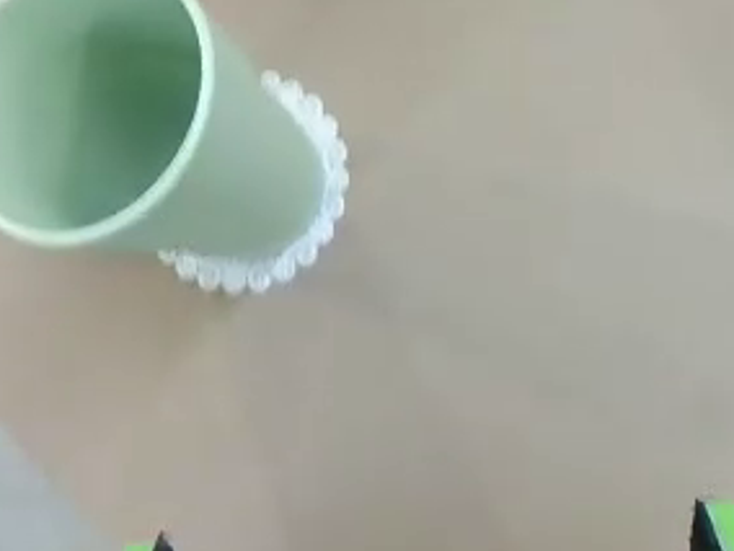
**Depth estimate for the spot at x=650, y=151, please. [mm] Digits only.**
369

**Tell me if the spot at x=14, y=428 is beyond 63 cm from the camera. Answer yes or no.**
No

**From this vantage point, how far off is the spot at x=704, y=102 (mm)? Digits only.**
366

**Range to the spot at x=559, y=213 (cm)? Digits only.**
37.4

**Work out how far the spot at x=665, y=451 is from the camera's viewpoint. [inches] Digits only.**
14.1

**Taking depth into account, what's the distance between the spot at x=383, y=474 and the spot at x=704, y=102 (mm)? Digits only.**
204

